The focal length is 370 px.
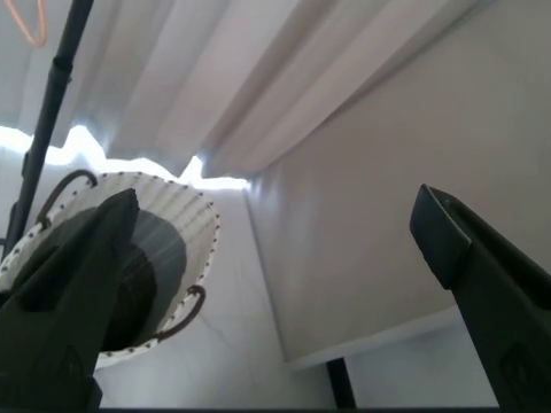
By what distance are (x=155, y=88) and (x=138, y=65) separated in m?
0.089

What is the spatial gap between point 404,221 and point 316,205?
0.341 m

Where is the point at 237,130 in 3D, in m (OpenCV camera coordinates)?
(-0.139, -0.276, 1.330)

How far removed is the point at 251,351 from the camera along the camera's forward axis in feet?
4.217

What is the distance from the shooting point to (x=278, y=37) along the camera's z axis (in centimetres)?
104.5

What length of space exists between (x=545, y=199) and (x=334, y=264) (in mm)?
606

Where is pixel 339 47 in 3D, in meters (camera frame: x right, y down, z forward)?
(0.192, -0.482, 1.133)

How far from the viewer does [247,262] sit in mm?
1449

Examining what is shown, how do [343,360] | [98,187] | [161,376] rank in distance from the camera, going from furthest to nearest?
[343,360] → [161,376] → [98,187]

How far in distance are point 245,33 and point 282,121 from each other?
39.8 cm

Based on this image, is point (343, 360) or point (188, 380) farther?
point (343, 360)

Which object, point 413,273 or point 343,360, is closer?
point 413,273

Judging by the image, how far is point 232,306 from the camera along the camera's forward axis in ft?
4.308

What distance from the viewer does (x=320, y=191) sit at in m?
1.364

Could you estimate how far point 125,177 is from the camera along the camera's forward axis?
0.773 meters

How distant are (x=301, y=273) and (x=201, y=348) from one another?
43.5 cm

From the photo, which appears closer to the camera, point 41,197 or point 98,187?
point 98,187

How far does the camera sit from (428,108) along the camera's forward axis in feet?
3.765

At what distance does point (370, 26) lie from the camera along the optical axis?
109.0cm

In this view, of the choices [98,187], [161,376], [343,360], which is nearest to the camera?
[98,187]

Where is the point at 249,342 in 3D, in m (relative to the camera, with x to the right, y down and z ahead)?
(-0.091, 0.477, 1.294)

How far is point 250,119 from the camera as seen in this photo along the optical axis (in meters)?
1.299

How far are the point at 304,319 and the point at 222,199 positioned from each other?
0.568m
